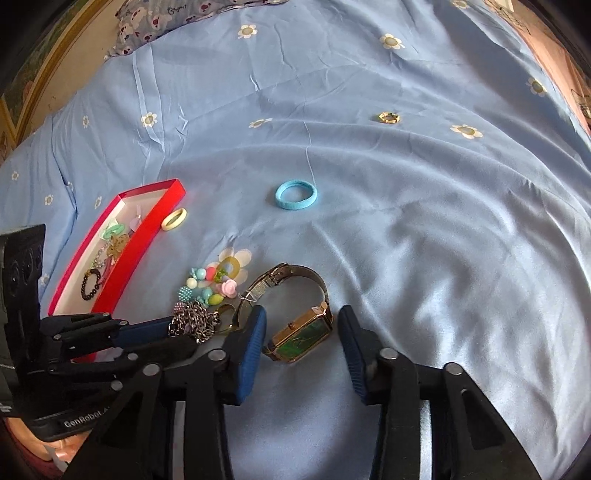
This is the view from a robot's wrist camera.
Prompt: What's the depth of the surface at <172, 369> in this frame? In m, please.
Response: 0.069 m.

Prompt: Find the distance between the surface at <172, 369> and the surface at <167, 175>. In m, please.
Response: 0.413 m.

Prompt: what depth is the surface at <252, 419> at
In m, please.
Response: 0.091 m.

